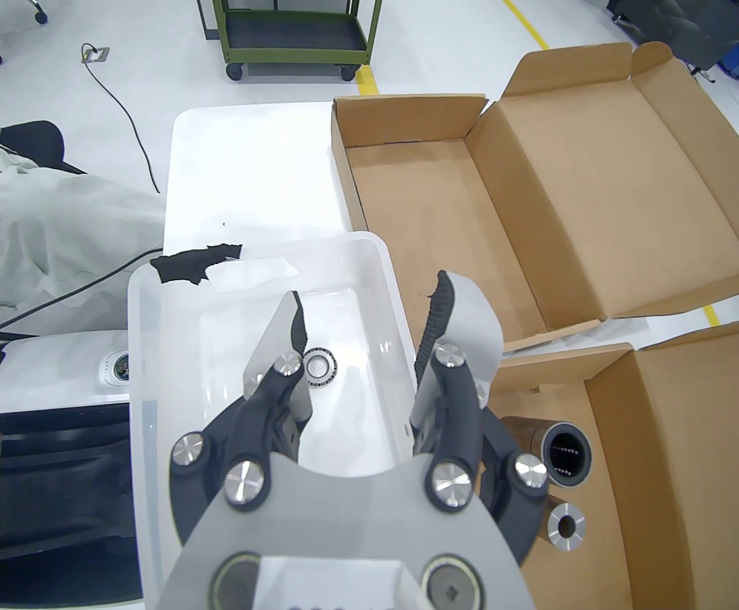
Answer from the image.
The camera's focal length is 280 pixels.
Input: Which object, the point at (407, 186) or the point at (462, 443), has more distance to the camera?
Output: point at (407, 186)
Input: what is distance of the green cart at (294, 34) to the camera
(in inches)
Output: 44.8
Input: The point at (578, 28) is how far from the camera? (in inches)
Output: 68.9
